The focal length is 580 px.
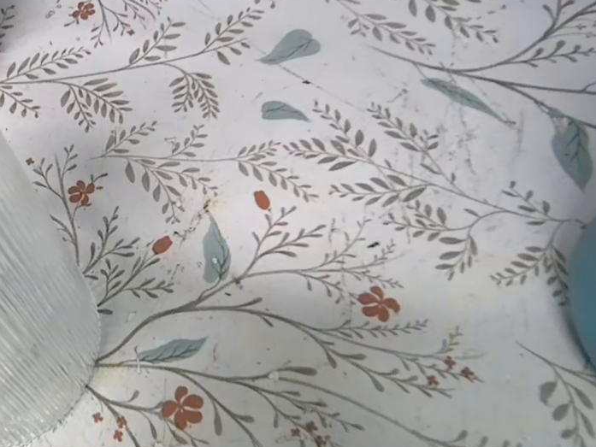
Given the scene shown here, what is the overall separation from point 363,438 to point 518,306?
82 mm

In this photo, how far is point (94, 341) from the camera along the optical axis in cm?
22.0

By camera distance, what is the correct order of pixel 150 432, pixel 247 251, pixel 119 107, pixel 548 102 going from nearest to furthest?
pixel 150 432
pixel 247 251
pixel 119 107
pixel 548 102

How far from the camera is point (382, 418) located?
24.1 centimetres

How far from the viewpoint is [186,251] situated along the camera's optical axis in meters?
0.257

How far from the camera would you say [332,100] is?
1.004 feet

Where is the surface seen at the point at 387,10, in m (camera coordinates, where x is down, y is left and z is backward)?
(-0.104, -0.041, -0.337)

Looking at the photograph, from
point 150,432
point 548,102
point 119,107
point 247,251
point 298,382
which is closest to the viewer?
point 150,432

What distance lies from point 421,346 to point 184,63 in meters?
0.170

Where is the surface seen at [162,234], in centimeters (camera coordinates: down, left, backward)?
(0.5, 6.1, -25.9)

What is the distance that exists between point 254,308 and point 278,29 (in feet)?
0.487

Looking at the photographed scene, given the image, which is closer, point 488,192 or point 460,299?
point 460,299

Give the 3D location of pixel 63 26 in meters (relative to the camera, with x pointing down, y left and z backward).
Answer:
(-0.105, 0.130, -0.305)

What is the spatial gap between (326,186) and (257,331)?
0.073 m

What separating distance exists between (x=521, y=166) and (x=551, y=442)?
0.112 m

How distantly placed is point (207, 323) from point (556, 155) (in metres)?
0.171

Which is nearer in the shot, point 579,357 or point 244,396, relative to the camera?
point 244,396

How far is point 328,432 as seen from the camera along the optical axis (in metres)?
0.234

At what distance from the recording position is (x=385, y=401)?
0.799ft

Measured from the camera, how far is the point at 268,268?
26.0 cm

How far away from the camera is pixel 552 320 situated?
271 mm

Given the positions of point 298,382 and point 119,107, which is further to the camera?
point 119,107

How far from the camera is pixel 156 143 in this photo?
0.280 metres
